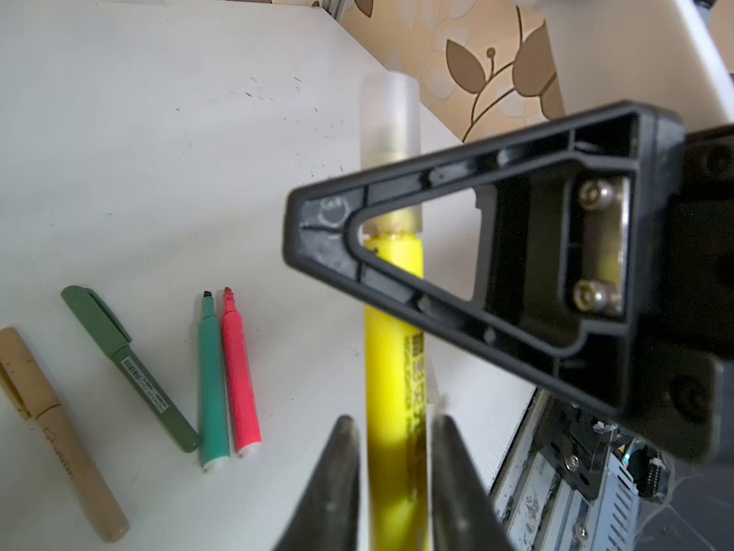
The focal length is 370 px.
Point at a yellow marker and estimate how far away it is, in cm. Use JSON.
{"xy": [393, 366], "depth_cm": 8.8}
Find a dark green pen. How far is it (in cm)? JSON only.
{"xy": [129, 366], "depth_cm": 24.4}
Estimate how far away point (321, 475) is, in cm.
7.2
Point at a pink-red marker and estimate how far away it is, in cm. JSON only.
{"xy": [239, 383], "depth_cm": 26.5}
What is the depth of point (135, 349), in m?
0.260
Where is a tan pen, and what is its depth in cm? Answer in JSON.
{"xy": [54, 429], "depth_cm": 21.1}
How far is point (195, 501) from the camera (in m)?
0.226
